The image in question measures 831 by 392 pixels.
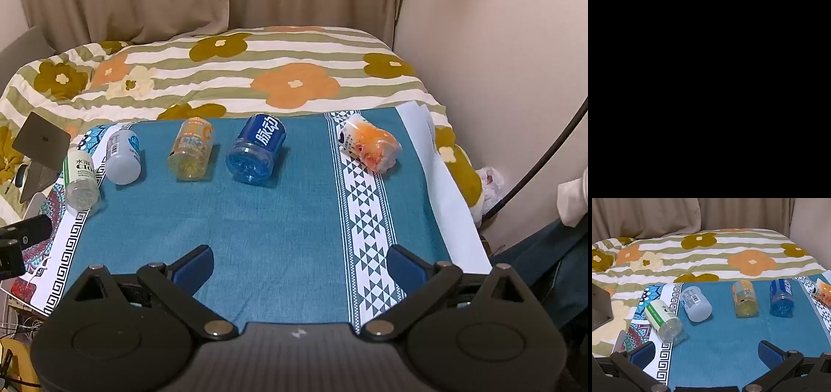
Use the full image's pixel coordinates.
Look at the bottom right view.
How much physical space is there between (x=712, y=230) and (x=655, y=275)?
814mm

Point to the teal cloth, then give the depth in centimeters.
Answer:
(720, 350), 33.0 centimeters

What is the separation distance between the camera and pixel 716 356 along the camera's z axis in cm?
32.0

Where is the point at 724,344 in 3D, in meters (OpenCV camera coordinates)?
(0.030, 0.109, 0.341)

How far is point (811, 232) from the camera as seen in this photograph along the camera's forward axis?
41.25 inches

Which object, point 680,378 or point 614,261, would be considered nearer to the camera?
point 680,378

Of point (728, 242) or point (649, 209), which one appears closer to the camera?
point (728, 242)

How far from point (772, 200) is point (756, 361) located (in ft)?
4.917

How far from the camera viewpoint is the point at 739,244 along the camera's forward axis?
1.068 m

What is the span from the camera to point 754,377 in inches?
10.95

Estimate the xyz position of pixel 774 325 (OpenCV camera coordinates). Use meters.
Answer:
(0.156, 0.072, 0.369)

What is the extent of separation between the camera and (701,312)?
368 mm

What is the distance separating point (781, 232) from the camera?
1.417m

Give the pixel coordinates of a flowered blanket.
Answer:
(709,254)

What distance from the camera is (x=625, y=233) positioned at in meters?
1.359

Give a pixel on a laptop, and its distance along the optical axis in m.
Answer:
[593, 305], 0.591 m

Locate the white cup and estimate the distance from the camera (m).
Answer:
[696,303], 0.356 m

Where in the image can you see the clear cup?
(664, 321)

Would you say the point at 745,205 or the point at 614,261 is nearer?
the point at 614,261

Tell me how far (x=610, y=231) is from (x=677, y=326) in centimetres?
149.2

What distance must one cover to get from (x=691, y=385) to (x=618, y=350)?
0.615 feet

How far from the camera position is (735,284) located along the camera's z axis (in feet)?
1.356
